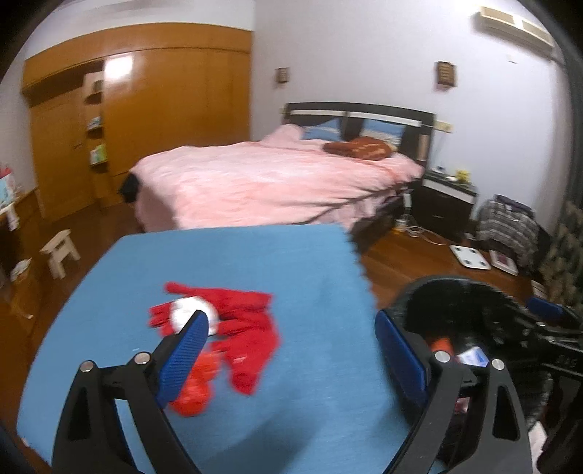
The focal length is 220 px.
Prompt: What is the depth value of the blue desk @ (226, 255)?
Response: Somewhere near 0.426 meters.

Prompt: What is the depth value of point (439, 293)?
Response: Somewhere near 0.338 meters.

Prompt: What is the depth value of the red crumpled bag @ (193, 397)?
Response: Somewhere near 0.163 meters.

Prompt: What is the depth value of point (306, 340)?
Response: Somewhere near 0.268 meters.

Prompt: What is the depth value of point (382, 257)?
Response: Somewhere near 1.318 meters.

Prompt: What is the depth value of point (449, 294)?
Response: Somewhere near 0.337 meters.

